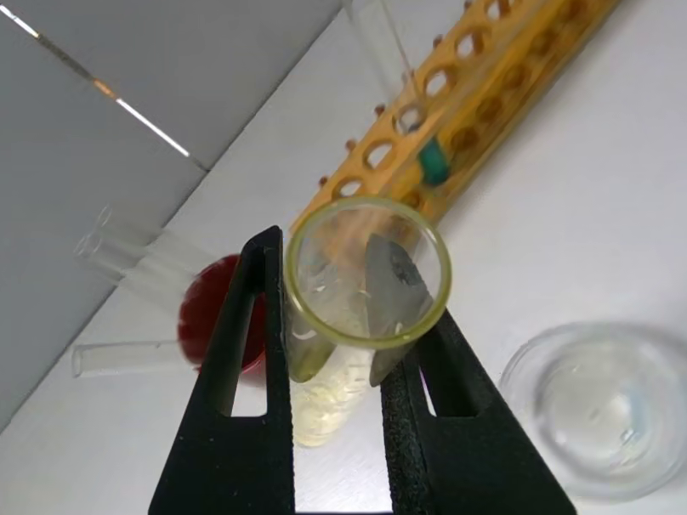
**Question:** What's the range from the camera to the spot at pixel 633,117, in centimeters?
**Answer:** 38.2 cm.

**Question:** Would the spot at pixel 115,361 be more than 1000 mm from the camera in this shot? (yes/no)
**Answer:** No.

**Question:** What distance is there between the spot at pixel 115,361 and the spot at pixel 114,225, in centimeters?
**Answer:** 12.7 cm.

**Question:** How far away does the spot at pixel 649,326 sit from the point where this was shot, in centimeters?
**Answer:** 33.5 cm.

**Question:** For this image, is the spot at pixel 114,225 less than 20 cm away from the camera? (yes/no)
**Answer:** No.

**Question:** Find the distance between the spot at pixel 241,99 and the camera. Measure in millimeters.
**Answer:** 503 mm.

